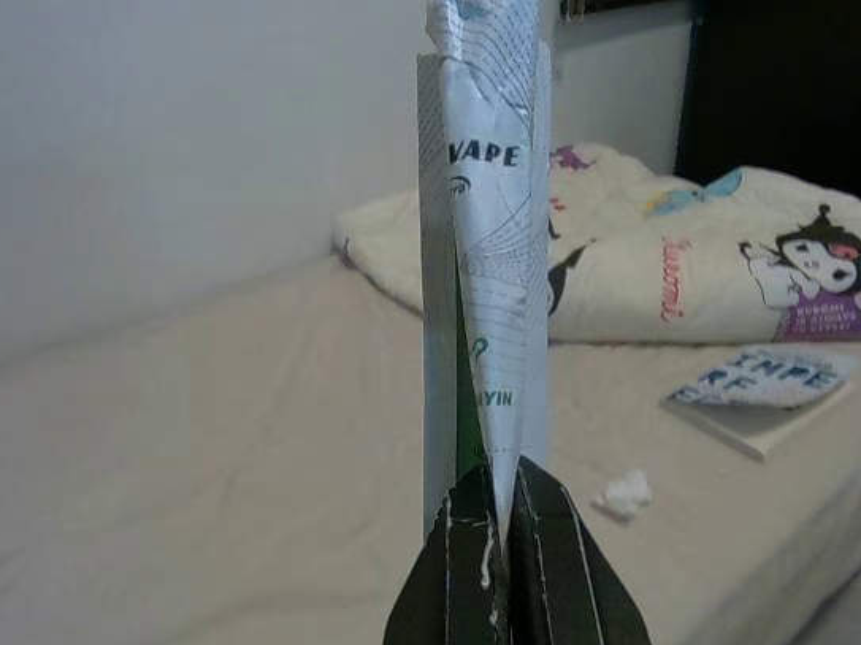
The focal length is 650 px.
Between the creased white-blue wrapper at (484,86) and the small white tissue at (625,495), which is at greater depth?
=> The more distant is the small white tissue.
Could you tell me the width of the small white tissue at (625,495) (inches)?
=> I'd put it at 1.6 in.
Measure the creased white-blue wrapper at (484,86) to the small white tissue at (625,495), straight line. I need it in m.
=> My estimate is 0.615 m.
